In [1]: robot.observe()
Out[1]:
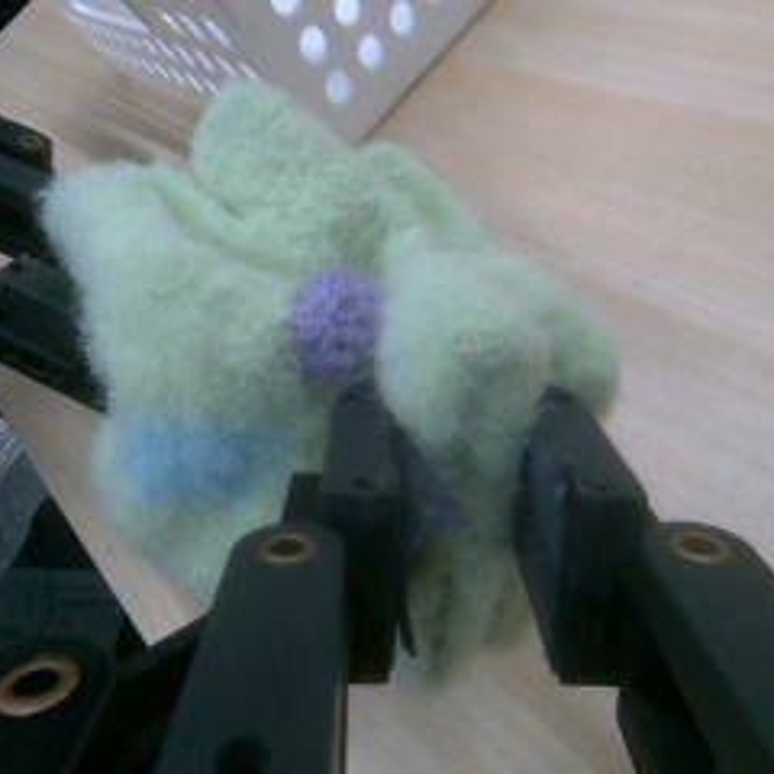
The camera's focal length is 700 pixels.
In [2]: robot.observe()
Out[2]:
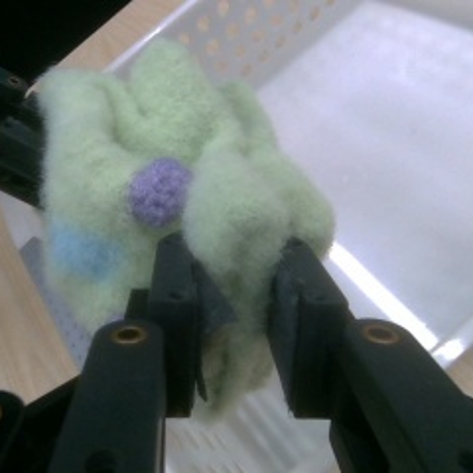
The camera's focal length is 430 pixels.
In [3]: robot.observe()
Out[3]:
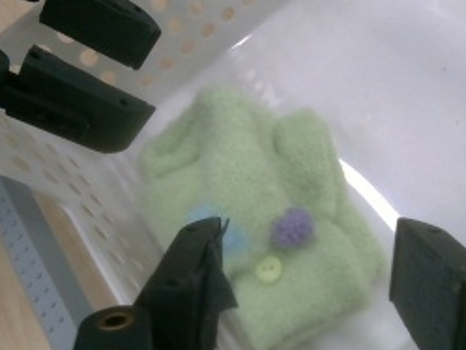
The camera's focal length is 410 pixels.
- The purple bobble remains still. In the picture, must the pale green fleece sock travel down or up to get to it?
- down
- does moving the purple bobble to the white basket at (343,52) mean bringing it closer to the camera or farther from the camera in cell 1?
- farther
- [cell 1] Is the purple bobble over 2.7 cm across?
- no
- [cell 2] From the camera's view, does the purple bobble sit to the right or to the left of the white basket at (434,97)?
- left
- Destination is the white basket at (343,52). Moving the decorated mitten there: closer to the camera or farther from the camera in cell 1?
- farther
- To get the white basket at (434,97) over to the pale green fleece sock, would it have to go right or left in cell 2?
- left
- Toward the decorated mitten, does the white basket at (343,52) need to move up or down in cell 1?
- down
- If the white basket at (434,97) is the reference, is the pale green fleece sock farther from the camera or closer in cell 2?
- closer
